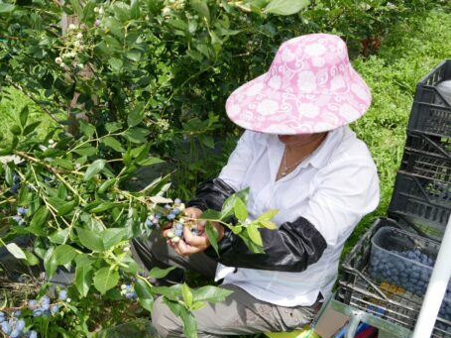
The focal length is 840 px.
Measure the straight-line distance from the pink floral bucket hat at (302, 90) to the black arm sleeve at (277, 248). Use cm. Digits only.

41

I'd like to know the distance between pixel (271, 154) and the white long-sleeve shirt at (308, 198). Use cm. Digits only.

19

depth from camera for the pink floral bucket hat at (302, 90)
Use cm. Digits only.

214

What's nearer the camera in this picture, the black arm sleeve at (277, 248) or pixel (102, 241)?

pixel (102, 241)

